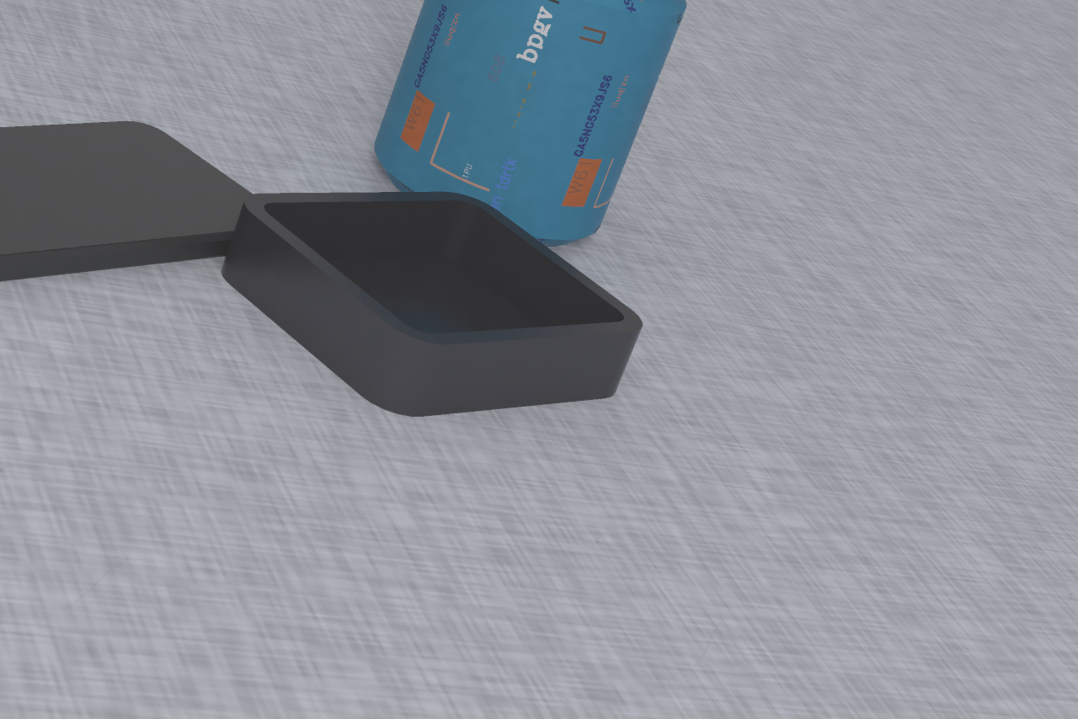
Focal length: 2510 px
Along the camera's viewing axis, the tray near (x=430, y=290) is 76.7cm out.
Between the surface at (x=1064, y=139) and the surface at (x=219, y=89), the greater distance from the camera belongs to the surface at (x=1064, y=139).
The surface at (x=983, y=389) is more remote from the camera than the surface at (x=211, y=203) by 11.6cm.
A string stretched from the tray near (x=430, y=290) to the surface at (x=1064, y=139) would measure 55.1cm.
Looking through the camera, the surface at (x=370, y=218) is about 76.2cm away.
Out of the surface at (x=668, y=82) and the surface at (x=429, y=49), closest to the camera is the surface at (x=429, y=49).
